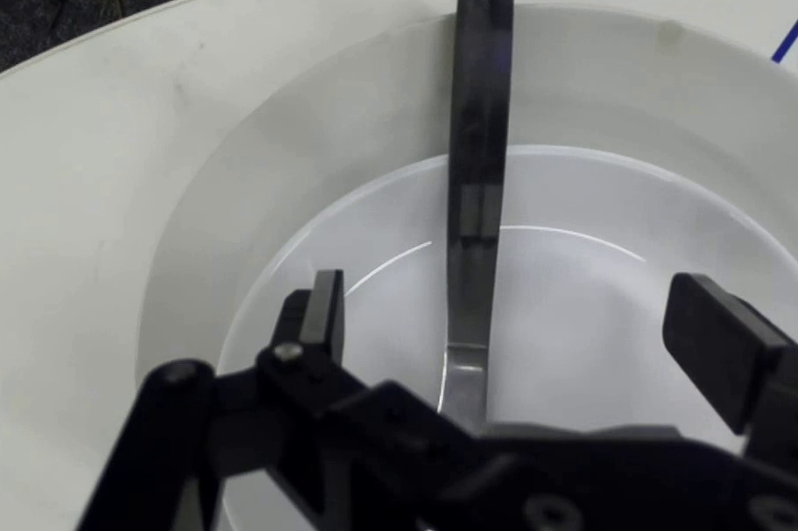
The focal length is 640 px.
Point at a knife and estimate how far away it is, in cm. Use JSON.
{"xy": [481, 124], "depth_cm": 16.8}
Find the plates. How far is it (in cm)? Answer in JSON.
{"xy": [753, 124], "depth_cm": 16.8}
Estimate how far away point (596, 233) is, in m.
0.191
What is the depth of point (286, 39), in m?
0.205
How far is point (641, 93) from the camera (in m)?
0.172
